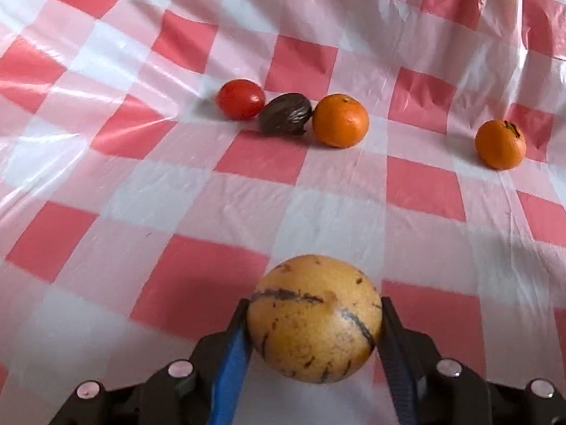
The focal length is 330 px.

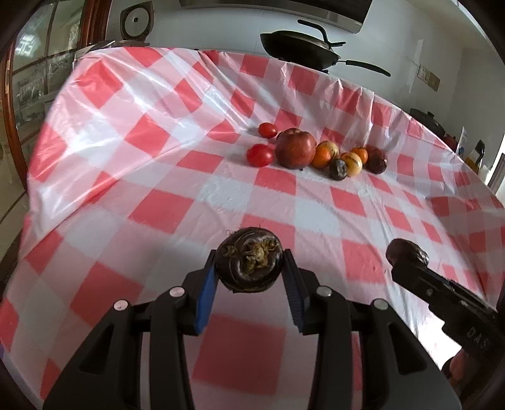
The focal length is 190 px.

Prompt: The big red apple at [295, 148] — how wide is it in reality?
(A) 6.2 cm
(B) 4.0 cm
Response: A

